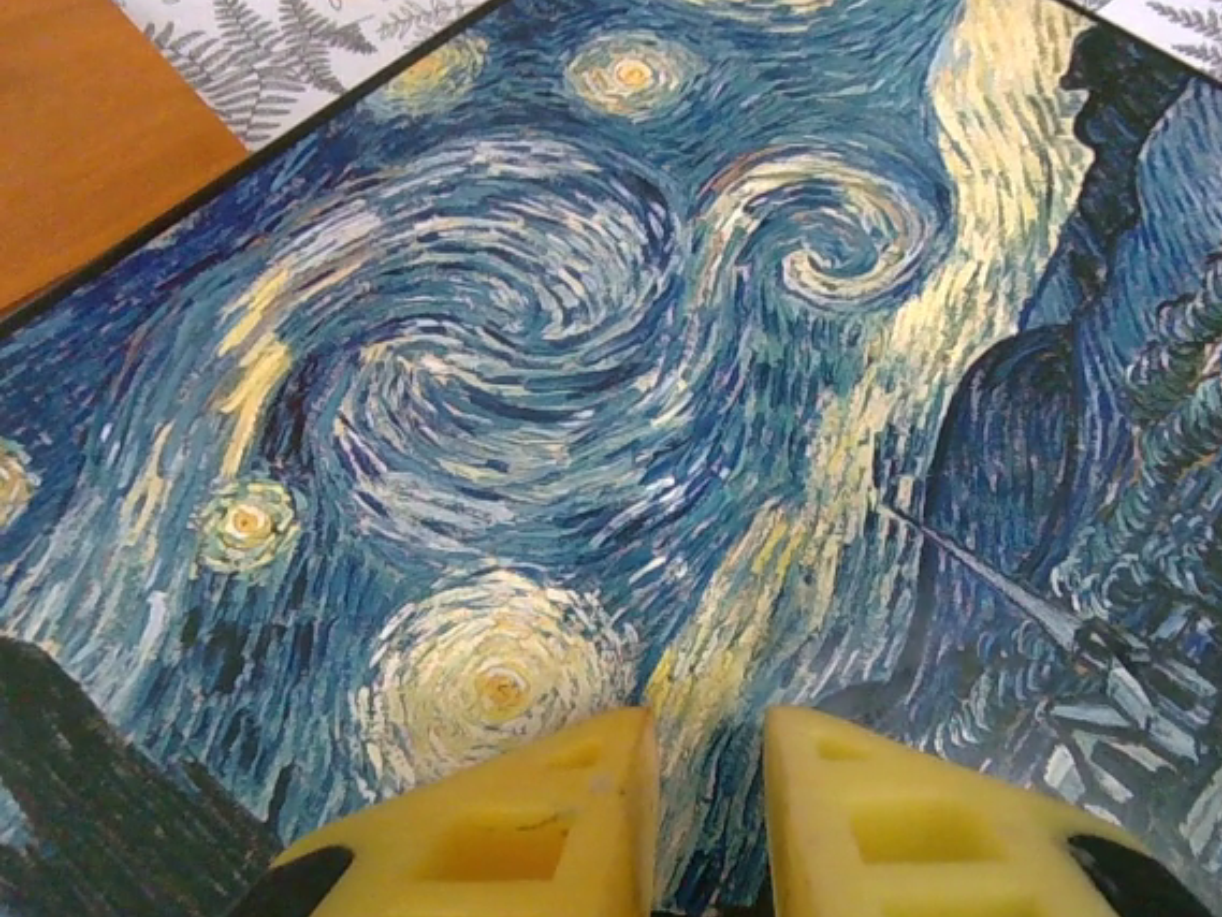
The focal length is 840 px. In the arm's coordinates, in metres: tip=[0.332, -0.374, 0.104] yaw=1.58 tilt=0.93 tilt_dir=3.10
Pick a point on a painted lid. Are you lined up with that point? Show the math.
Painted lid: pixel (645, 316)
Going straight down, the gripper lands at: (710, 753)
Gap right in the picture ≈ -0.009 m
Gap up in the picture ≈ 0.061 m
Picture right, in the arm's axes = (cos(yaw), sin(yaw)) = (cos(1.58), sin(1.58)) = (-0.009, 1.000)
Picture up, in the arm's axes = (-sin(yaw), cos(yaw)) = (-1.000, -0.009)
Move = gap right * picture right + gap up * picture up = -0.009 * (-0.009, 1.000) + 0.061 * (-1.000, -0.009) = (-0.061, -0.010) m
Goal = tip + move = (0.332, -0.374) + (-0.061, -0.010) = (0.271, -0.384) m
Length of the move = sqrt((-0.061)^2 + (-0.010)^2) = 0.062 m
Lined up (within 0.02 m)? 0.062 >= 0.02, so no
